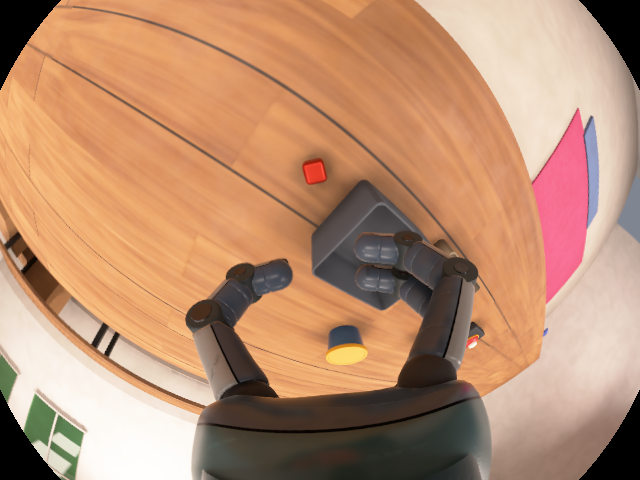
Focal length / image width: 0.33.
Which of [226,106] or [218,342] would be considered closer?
[218,342]

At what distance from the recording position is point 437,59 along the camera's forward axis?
0.596 ft

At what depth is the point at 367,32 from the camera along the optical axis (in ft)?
0.554

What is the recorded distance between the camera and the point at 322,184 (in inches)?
11.10

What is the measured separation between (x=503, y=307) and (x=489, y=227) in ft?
1.367

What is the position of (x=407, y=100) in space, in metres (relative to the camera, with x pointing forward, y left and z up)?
(0.219, -0.114, 0.181)

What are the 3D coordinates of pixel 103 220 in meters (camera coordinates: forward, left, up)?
(0.283, 0.459, 0.041)

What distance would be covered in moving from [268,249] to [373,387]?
81.3 cm

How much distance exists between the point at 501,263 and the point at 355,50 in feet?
1.756

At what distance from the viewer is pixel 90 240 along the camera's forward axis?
0.305 metres

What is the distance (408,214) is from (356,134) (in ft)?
0.481

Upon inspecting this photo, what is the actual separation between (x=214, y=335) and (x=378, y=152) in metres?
0.272

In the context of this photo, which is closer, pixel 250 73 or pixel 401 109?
pixel 250 73

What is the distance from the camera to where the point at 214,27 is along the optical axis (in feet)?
0.490

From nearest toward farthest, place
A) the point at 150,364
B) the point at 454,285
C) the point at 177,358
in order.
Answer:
the point at 454,285, the point at 177,358, the point at 150,364

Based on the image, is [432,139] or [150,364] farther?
[150,364]

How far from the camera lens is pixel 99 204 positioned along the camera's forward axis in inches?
10.35

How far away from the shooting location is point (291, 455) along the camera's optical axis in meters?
0.022

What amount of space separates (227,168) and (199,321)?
0.804 feet

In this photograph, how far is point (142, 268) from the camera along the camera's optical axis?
352 millimetres

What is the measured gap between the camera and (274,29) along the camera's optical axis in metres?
0.164

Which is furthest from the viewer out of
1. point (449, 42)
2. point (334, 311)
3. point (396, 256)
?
point (334, 311)

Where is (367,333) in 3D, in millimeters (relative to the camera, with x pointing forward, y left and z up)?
(483, -117, -231)
